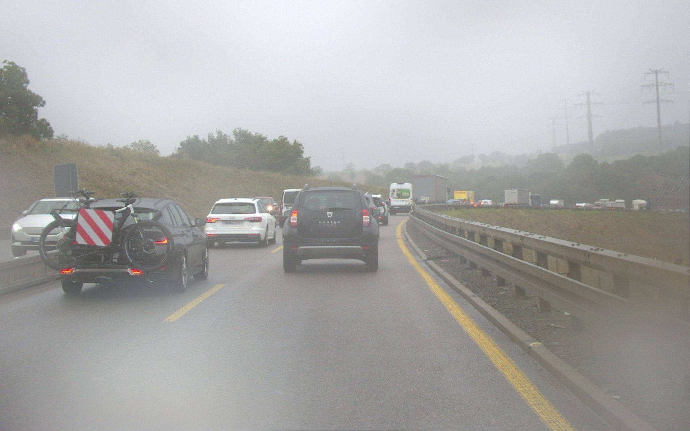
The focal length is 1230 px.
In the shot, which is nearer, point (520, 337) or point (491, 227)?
point (520, 337)

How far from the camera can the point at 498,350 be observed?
1156cm

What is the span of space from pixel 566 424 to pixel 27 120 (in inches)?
420

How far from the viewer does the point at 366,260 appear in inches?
887

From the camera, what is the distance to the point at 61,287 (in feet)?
54.3

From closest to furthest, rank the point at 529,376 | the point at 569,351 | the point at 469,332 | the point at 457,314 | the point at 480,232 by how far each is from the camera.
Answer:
1. the point at 529,376
2. the point at 569,351
3. the point at 469,332
4. the point at 457,314
5. the point at 480,232

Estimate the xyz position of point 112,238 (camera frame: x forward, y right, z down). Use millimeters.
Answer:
(16706, -3120, 365)

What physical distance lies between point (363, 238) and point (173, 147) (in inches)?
250

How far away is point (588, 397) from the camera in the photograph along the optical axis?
865 centimetres

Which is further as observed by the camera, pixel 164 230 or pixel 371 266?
pixel 371 266

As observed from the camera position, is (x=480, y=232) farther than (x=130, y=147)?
Yes

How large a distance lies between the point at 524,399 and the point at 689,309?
1497mm

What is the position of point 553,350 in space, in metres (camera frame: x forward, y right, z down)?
(10.87, 1.86, 1.22)

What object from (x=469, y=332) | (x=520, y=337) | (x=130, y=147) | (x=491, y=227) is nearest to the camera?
(x=520, y=337)

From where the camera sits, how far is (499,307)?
15197 mm

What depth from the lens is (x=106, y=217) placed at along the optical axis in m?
16.7

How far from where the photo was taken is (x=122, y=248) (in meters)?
16.8

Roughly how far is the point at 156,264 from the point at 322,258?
21.0ft

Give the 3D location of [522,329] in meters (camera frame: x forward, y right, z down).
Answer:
(12.52, 1.83, 1.19)

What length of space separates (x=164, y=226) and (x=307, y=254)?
593 cm

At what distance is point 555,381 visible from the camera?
376 inches

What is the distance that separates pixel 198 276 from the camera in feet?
55.5

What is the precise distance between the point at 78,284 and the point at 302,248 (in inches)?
253
